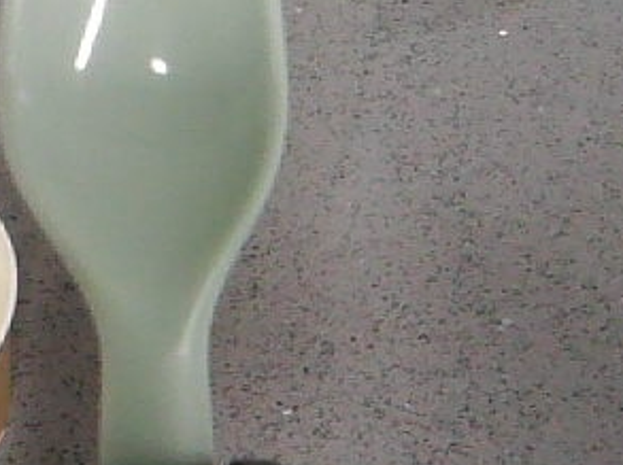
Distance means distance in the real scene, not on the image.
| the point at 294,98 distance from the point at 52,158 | 35.1 centimeters. |
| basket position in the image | No basket visible. |
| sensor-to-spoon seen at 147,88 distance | 16.3 centimeters. |
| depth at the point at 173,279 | 13.8 centimeters. |
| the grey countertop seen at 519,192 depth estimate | 49.3 centimeters. |
